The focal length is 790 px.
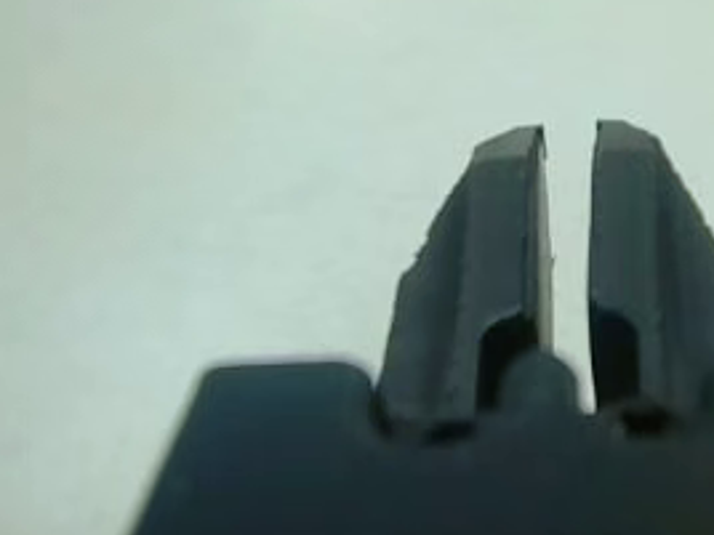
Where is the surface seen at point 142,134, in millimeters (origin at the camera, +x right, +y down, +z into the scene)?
(-71, -46, 294)

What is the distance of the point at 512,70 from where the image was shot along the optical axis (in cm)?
33.7

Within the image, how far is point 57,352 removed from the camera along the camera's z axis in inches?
9.04

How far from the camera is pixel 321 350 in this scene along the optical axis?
0.751 ft

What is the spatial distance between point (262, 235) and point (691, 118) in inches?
7.34

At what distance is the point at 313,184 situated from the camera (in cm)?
27.7

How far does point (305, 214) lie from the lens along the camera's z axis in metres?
0.267

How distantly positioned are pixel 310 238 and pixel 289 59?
4.18 inches

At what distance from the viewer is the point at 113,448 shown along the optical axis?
0.689 ft

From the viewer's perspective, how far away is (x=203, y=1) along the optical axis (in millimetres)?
363

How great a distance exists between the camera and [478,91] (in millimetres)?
323

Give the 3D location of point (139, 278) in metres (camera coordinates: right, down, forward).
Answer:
(-0.059, 0.002, 0.248)

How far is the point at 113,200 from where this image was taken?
271mm

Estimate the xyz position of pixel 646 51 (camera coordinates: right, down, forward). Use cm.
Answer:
(13.5, -10.3, 35.4)

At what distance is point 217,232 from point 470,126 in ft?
0.340
